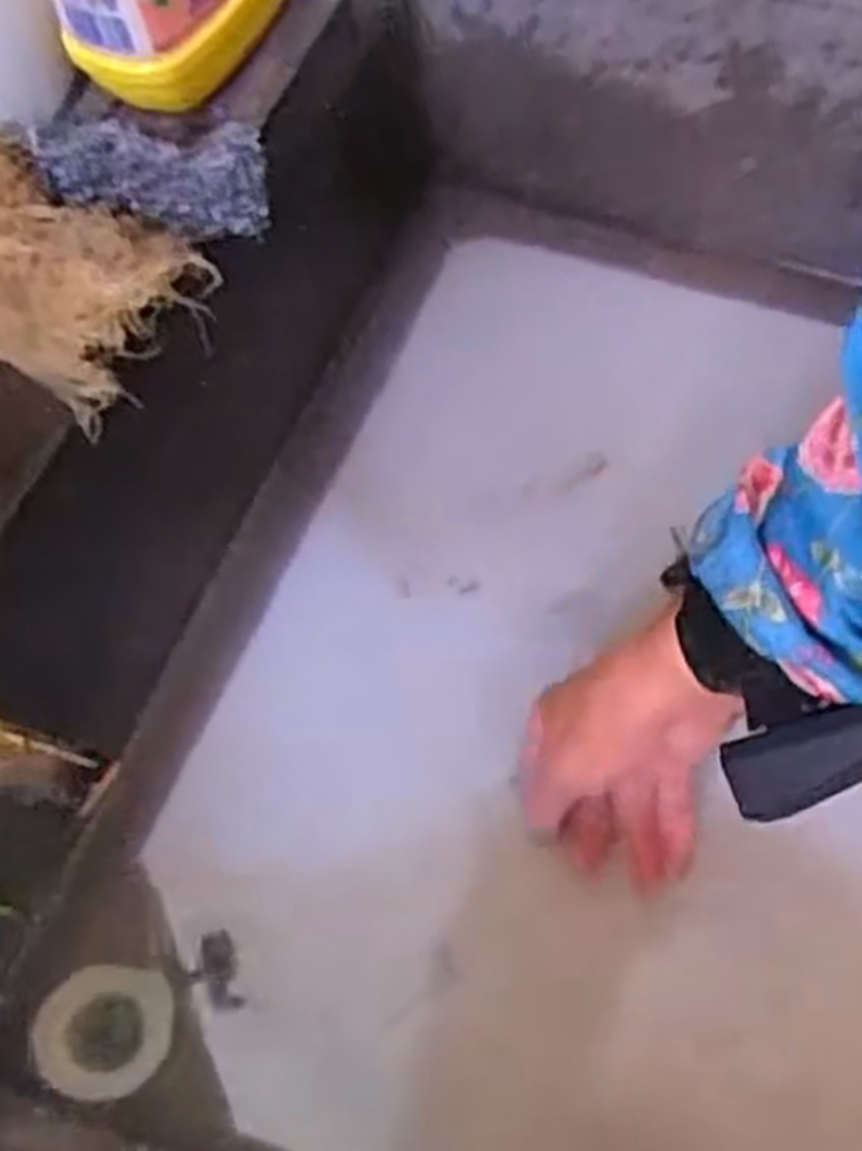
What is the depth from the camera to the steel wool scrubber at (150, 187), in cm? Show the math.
Edges: (37, 168), (268, 181)
Physical size across the view: about 9.1 cm
Size in the image = sqrt((268 - 37)^2 + (181 - 168)^2) = 231 px
Focal length: about 1270 px
Distance = focal length * physical size / size in the image = 1270 * 9.1 / 231 = 50.0 cm
